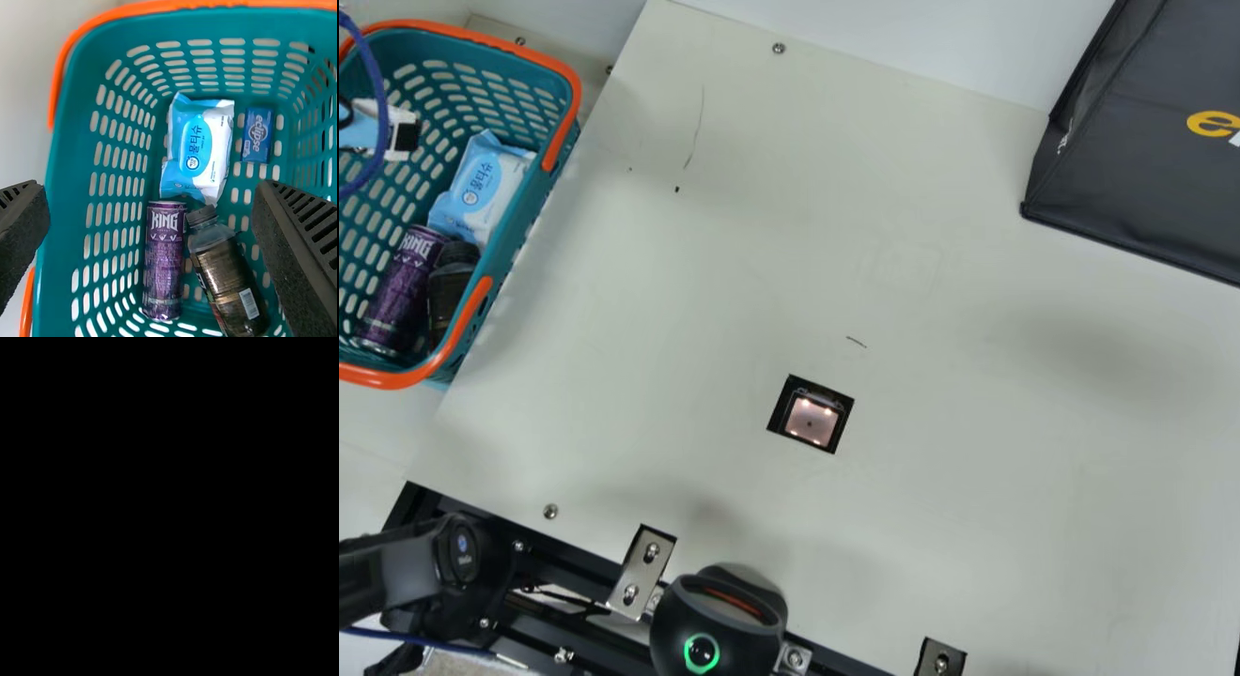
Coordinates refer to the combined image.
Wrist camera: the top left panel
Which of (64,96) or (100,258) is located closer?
(64,96)

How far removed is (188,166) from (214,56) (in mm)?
141

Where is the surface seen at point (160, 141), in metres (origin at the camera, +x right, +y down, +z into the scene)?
(-0.012, -0.042, 0.433)

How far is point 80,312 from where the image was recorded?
30.0cm

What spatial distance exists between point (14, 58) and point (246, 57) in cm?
29.7

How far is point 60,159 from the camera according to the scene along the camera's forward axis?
9.96 inches

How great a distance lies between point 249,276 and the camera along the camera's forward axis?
1.109ft

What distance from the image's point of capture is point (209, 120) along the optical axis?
0.371 m

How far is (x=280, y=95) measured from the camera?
36.4cm

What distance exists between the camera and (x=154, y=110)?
16.39 inches

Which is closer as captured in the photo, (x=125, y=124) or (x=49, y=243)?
(x=49, y=243)

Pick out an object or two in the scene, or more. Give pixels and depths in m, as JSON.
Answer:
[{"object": "dark bottle", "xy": [230, 282], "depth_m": 0.331}, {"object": "purple can", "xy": [164, 261], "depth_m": 0.366}, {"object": "small blue box", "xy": [257, 135], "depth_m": 0.381}, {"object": "wipes pack", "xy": [198, 148], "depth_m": 0.375}]

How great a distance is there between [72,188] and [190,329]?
0.248 metres

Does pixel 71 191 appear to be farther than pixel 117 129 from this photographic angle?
No

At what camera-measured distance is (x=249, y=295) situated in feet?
1.082

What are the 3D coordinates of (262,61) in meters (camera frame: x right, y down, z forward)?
(0.104, -0.118, 0.308)

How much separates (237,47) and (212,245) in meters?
0.226

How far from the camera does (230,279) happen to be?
0.332 meters
